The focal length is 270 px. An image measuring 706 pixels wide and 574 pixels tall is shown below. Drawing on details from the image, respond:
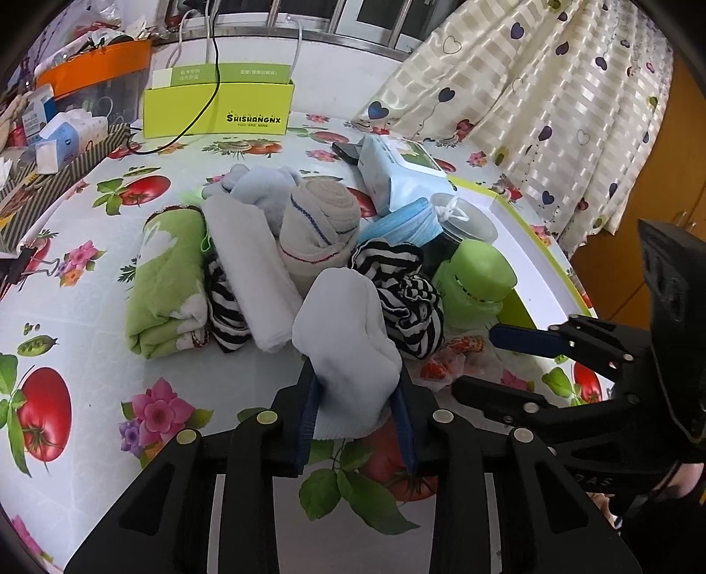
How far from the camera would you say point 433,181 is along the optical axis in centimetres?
25.7

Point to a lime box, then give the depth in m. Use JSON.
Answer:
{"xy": [221, 108], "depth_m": 0.332}

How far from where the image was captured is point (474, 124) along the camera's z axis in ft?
1.794

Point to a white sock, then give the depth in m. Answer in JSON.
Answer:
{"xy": [349, 349], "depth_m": 0.098}

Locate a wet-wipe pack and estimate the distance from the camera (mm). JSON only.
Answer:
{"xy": [397, 172], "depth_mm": 247}

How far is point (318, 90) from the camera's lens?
48.8 cm

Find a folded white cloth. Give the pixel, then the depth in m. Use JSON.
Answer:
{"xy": [254, 270], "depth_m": 0.142}

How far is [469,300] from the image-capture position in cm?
17.6

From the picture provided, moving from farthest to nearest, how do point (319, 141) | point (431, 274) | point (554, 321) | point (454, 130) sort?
point (454, 130), point (319, 141), point (554, 321), point (431, 274)

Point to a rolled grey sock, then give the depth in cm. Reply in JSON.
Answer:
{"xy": [320, 230], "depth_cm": 13.8}

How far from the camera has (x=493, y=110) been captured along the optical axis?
494mm

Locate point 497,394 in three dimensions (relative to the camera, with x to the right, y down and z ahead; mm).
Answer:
(74, 50, 118)

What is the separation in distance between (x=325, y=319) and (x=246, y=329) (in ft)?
0.199

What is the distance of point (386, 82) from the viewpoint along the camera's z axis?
1.564ft

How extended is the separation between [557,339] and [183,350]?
0.774ft

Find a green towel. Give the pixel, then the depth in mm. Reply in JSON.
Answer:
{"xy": [170, 283], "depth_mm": 125}

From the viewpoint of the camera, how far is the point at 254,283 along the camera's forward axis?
14.0 cm

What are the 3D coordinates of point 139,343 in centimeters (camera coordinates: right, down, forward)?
(-11.6, 2.6, 11.5)

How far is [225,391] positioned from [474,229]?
215 millimetres

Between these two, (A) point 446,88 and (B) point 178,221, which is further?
(A) point 446,88

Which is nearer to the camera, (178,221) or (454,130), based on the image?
(178,221)

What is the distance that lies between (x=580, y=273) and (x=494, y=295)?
1021 mm

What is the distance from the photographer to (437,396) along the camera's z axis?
6.46 inches
